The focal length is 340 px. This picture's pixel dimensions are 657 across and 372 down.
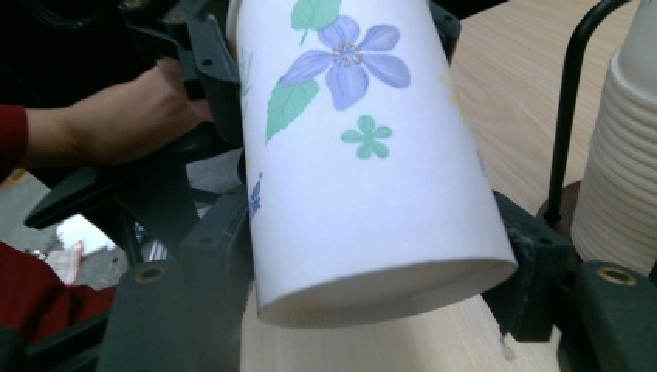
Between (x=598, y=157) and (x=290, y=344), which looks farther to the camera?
(x=290, y=344)

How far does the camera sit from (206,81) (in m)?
0.086

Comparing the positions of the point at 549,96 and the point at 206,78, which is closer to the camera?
the point at 206,78

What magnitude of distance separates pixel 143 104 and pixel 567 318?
0.370m

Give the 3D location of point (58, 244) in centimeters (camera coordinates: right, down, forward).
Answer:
(-129.0, 28.1, 159.7)

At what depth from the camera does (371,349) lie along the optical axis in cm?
19.2

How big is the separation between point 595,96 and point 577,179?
0.099 m

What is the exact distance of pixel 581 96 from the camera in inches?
11.05

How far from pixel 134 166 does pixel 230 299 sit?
38.7 centimetres

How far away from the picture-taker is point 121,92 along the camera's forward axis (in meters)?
0.340

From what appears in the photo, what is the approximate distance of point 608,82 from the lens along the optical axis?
0.423 ft

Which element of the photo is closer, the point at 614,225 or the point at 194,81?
the point at 194,81

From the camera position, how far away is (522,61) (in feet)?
1.141

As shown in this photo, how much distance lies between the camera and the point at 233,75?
87 millimetres

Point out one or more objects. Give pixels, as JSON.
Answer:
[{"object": "red sleeve", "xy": [10, 140]}]

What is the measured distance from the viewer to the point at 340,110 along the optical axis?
0.193ft

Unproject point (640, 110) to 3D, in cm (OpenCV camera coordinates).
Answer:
(10.7, -2.5, 11.4)

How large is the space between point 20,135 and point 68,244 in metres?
1.545
